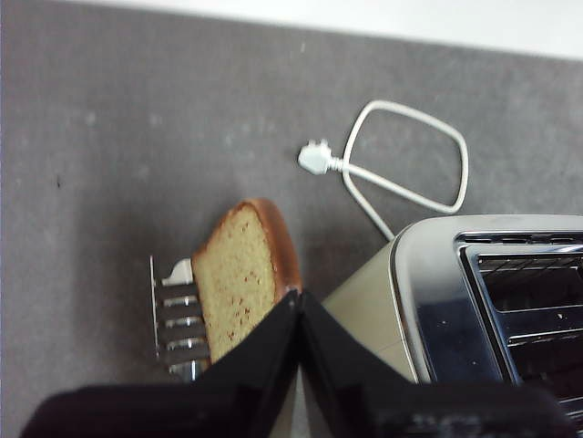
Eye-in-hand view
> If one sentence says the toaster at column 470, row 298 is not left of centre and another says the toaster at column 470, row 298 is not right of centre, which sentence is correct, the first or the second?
the first
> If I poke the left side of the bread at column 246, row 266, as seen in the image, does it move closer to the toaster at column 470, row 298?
yes
